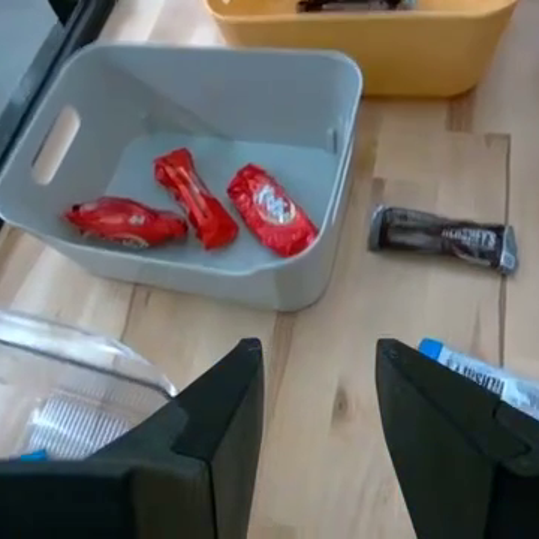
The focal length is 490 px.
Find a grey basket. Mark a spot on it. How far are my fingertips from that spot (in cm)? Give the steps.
Where the fingertips would meet: at (321, 358), depth ≈ 11.0 cm
Grey basket: at (186, 92), depth ≈ 33.2 cm
Ahead = object depth - fingertip depth = 33.2 - 11.0 = 22.2 cm
Right of the fingertips ≈ -7.2 cm
Down from the fingertips ≈ -14.4 cm
Straight-line distance = √(ahead² + right² + down²) = √(22.2² + (-7.2)² + (-14.4)²) = 27.4 cm
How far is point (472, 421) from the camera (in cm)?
6.8
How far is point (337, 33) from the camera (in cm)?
30.0
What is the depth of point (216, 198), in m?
0.342
